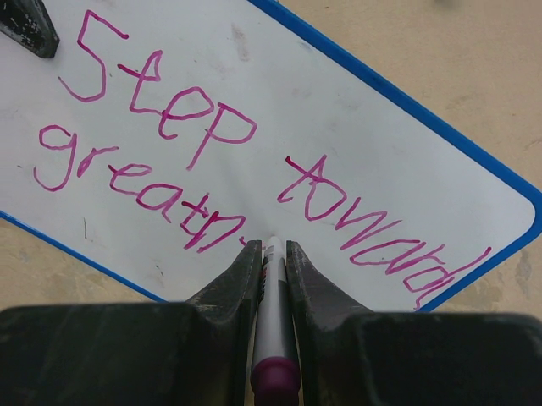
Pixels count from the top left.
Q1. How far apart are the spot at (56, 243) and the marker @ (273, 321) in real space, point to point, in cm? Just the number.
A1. 21.9

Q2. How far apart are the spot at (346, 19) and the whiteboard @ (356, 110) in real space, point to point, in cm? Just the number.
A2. 16.1

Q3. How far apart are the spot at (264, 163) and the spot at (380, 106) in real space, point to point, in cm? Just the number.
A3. 6.4

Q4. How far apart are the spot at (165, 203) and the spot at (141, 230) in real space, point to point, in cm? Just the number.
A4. 3.1

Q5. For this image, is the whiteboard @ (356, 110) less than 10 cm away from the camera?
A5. No.

